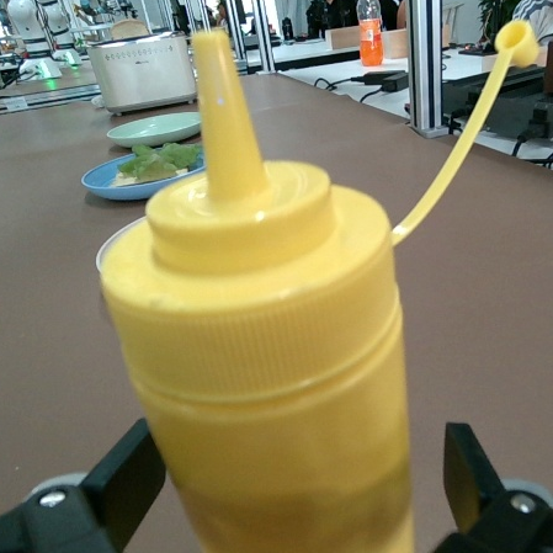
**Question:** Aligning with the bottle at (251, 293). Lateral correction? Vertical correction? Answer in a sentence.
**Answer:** Jog 0.5 cm to the left and 6.3 cm up.

